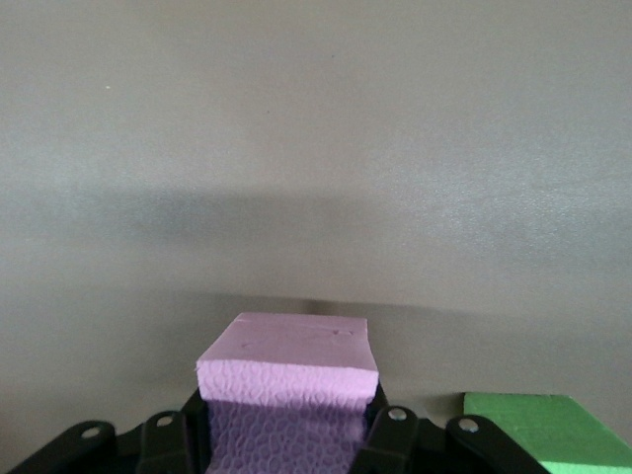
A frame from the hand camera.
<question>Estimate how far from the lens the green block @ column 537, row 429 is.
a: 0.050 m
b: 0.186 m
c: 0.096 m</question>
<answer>b</answer>
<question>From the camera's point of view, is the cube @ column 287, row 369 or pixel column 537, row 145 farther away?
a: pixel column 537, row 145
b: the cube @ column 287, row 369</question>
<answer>a</answer>
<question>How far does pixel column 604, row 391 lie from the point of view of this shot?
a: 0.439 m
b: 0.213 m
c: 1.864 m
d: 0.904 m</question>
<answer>b</answer>
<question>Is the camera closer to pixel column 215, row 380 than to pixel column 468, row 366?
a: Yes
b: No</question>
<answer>a</answer>
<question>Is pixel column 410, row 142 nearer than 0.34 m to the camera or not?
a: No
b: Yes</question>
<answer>b</answer>
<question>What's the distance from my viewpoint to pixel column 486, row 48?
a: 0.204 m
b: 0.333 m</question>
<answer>a</answer>
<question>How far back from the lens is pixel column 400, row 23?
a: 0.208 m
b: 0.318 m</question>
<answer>a</answer>
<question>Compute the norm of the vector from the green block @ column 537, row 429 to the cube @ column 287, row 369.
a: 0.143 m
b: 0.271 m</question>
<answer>a</answer>
